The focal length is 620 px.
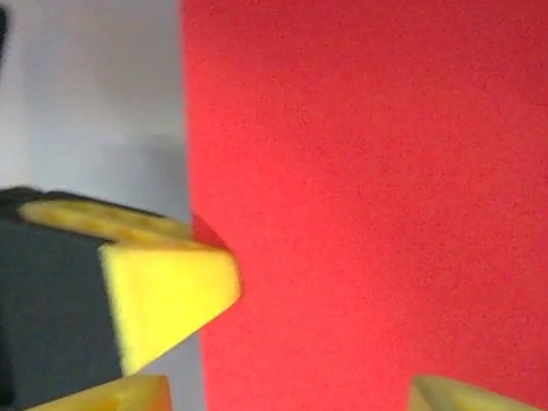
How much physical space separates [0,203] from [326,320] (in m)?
0.105

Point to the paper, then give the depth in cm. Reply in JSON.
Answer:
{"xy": [381, 120], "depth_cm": 15.9}

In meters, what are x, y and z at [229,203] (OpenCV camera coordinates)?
(-0.013, -0.001, 0.185)

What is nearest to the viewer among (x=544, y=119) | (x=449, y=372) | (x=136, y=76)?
(x=544, y=119)

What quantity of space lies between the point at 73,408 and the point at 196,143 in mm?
118

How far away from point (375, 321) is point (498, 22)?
0.268 feet

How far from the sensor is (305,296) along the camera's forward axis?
0.177m

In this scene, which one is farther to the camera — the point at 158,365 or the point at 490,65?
the point at 158,365

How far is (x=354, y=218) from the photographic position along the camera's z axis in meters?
0.166

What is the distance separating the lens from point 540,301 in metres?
0.143

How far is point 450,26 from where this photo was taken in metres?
0.146

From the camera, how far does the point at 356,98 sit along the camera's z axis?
0.162 metres

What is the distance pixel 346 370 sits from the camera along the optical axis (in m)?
0.175

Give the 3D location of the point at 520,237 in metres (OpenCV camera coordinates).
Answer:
(0.058, 0.008, 0.145)

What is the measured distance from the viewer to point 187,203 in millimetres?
260

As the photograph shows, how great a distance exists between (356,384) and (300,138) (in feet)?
0.230

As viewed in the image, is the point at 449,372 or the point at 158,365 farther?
the point at 158,365

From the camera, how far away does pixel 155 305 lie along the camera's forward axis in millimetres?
166
